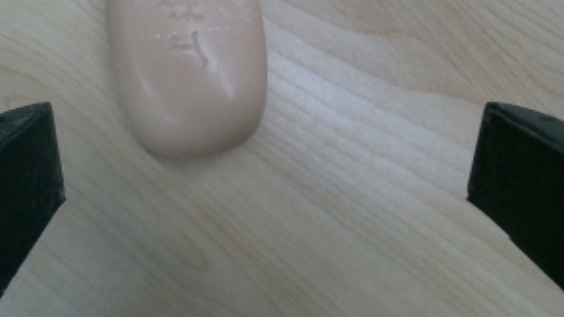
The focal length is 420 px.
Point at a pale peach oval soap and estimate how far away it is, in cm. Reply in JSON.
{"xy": [185, 37], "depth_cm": 14.8}
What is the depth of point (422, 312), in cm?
17.7
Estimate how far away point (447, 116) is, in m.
0.184
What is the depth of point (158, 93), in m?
0.147
